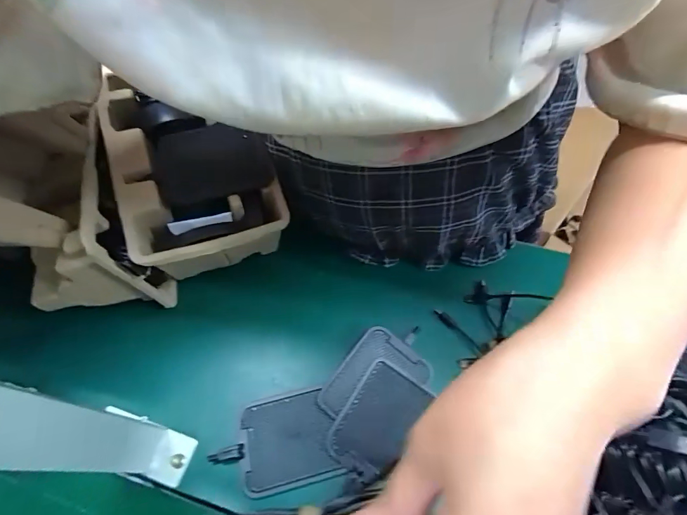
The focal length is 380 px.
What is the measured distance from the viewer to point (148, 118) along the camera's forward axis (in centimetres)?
38.9

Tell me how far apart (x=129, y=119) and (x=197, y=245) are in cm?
16.0

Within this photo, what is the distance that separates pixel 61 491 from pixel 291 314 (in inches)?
10.41

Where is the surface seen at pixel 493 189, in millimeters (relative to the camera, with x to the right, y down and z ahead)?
(136, -62, 336)

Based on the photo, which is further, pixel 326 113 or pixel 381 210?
pixel 381 210

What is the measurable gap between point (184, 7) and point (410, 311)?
0.340m

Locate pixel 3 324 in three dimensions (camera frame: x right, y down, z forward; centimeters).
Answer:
(-39.3, 7.7, 44.7)

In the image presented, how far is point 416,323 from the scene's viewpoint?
1.349 ft

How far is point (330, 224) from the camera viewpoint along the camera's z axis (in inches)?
15.62

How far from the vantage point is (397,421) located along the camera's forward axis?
0.366 m

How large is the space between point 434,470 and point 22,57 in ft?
0.996

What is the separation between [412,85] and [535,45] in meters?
0.051

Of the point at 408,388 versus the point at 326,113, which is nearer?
the point at 326,113

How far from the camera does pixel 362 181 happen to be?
327mm

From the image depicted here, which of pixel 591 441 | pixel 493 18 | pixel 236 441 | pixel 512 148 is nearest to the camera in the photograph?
pixel 591 441

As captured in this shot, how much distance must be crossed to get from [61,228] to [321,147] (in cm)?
23.9

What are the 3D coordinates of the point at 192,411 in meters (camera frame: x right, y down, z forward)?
(-0.148, 0.151, 0.380)

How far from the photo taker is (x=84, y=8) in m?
0.152

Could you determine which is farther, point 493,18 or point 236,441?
point 236,441

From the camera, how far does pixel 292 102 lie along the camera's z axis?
184mm

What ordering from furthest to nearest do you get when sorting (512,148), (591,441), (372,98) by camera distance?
(512,148), (372,98), (591,441)

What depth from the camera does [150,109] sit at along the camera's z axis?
39.3 centimetres

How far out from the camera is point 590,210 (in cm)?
20.6
